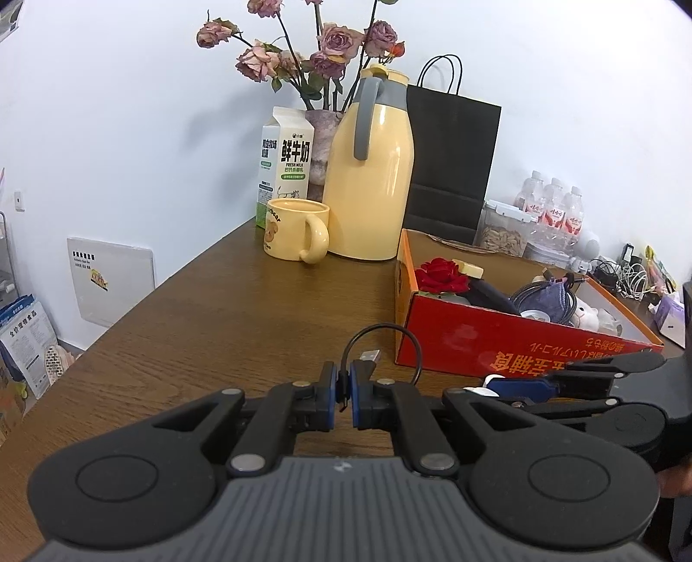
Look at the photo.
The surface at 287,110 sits 0.519 meters from the camera.
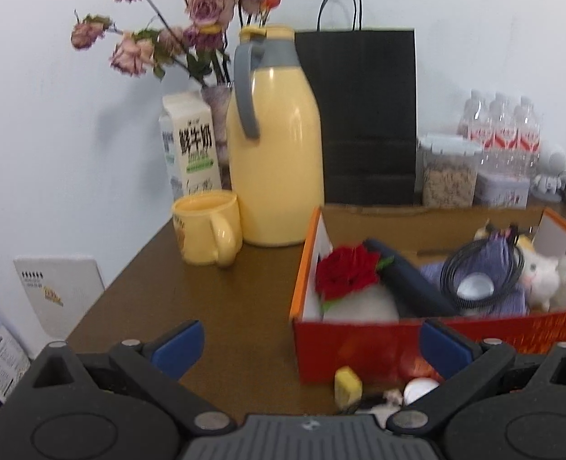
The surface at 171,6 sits 0.591 meters from the camera.
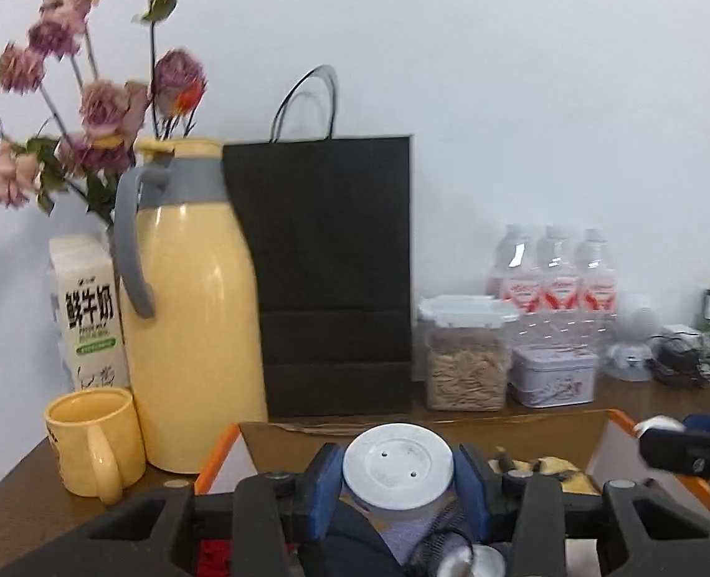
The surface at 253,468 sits 0.365 meters from the camera.
